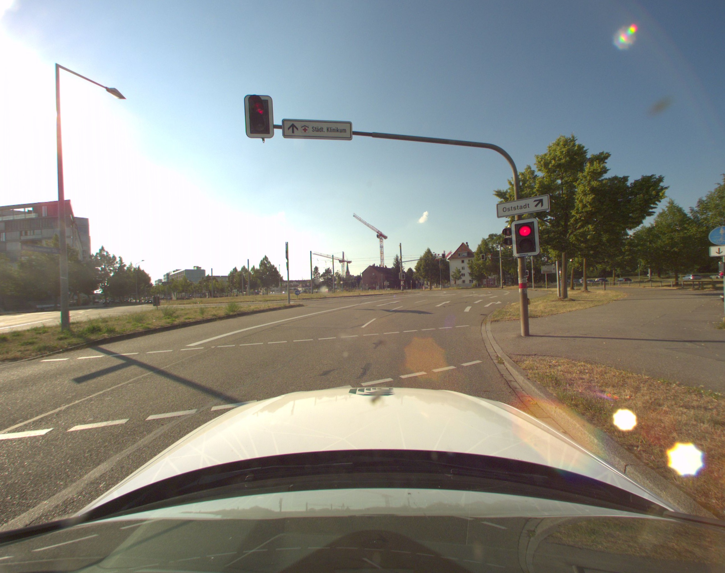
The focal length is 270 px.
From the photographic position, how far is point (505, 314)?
11.8 m

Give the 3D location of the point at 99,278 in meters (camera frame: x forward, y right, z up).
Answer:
(54.33, -53.64, 1.31)

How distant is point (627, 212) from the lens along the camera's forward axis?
13.2 meters

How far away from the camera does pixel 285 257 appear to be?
20408mm

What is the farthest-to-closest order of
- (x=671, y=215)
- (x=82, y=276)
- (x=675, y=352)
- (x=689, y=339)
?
(x=82, y=276) > (x=671, y=215) > (x=689, y=339) > (x=675, y=352)

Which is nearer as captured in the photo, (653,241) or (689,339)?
(689,339)

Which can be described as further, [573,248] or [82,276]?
[82,276]

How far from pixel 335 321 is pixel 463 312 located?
22.4 ft

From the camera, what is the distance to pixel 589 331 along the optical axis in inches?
294

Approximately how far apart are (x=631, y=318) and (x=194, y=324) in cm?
1673

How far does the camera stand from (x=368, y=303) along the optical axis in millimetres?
22821

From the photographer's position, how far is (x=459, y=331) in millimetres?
8660

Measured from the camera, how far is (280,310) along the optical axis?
60.0 ft

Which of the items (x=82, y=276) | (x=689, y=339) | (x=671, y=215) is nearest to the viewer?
(x=689, y=339)

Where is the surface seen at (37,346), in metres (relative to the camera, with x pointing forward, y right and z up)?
(7.17, -8.73, -1.61)

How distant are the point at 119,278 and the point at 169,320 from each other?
64971mm

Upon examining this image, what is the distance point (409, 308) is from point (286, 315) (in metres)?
7.57

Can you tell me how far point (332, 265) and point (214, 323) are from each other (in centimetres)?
4982

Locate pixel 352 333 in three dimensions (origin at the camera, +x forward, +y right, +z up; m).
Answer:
(8.92, -0.51, -1.56)

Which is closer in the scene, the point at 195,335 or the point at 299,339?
the point at 299,339

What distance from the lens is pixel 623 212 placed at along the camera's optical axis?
13363mm

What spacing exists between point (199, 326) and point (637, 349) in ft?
45.8

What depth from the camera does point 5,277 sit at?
3937 centimetres
